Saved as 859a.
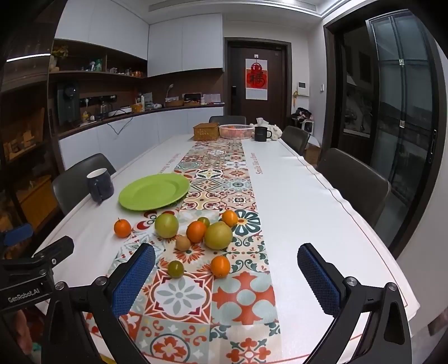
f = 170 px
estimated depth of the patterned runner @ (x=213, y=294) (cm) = 22.4
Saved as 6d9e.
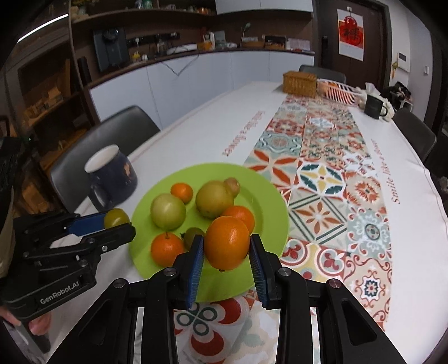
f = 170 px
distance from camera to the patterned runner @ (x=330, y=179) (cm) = 27.5
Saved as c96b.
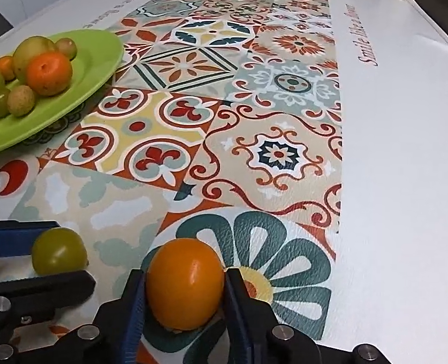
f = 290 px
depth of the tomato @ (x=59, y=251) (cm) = 11.1
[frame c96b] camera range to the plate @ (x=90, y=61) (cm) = 24.6
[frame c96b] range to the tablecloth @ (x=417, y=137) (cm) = 20.4
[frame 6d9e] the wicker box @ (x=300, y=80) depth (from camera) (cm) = 60.3
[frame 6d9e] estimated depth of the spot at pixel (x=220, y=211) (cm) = 21.2
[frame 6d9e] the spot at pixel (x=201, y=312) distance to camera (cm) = 15.5
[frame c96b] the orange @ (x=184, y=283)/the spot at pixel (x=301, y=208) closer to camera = orange @ (x=184, y=283)
